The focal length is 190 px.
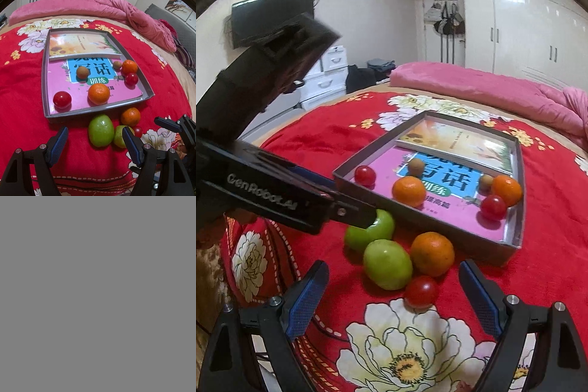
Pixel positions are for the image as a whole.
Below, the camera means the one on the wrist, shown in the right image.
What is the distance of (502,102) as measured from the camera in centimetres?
56.2

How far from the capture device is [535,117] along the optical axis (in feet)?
1.70

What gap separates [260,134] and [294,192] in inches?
48.80

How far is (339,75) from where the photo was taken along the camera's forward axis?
4.359ft

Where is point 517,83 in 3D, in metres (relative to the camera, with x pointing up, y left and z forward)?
(0.704, -0.748, 0.773)

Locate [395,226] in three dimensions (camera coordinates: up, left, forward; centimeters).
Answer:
(-3.4, -0.4, 20.1)

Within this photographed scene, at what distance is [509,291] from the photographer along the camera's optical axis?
133 millimetres

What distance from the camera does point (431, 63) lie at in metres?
0.78

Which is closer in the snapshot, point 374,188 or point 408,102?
point 374,188

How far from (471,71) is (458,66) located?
0.10 meters

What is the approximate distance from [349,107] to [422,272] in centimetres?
52.2

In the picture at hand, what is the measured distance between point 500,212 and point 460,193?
6.5 cm

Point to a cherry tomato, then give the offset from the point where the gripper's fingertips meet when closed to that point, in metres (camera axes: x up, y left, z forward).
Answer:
(421,291), offset (-0.033, -0.022, 0.013)

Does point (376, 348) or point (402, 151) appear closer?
point (376, 348)

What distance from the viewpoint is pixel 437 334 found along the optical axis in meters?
0.12

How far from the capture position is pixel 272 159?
13.6 centimetres

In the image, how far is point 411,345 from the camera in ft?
0.37

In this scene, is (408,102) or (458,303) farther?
(408,102)
